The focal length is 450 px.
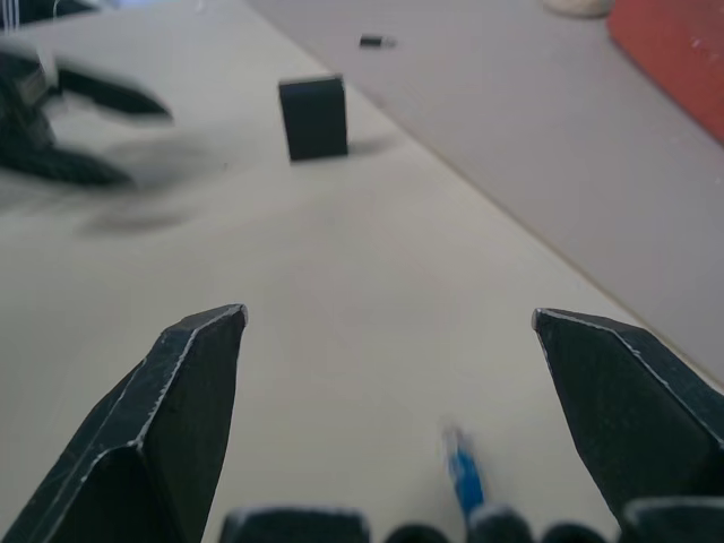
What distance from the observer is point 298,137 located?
11.76 inches

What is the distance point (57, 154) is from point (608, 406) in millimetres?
294

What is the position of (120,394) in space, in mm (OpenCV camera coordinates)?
(-33, 17, 63)

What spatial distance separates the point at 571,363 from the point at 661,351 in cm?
1.8

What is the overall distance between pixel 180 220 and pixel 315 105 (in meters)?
0.111

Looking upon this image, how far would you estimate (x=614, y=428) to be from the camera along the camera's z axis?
7.3cm

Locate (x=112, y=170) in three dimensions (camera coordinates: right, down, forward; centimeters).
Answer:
(-14.9, -6.2, 27.3)

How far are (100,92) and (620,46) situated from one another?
44.1 cm

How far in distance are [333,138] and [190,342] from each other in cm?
25.4

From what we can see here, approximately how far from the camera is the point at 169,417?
2.44 inches

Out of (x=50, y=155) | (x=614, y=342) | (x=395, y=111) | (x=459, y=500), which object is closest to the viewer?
(x=614, y=342)

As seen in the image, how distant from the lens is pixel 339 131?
30.2 centimetres

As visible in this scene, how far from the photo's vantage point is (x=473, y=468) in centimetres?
15.9

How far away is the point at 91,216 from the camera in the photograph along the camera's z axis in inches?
10.86

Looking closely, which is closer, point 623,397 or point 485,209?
point 623,397

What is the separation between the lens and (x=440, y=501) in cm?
15.4

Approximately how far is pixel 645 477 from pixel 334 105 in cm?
26.7

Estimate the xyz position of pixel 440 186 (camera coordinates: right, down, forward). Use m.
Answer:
(0.055, -0.056, 0.292)

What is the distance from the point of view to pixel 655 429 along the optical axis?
0.211 ft

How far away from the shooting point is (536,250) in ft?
0.828

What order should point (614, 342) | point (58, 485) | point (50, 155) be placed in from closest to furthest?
1. point (58, 485)
2. point (614, 342)
3. point (50, 155)

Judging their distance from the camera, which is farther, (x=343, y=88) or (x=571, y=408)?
(x=343, y=88)

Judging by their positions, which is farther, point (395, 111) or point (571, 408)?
point (395, 111)
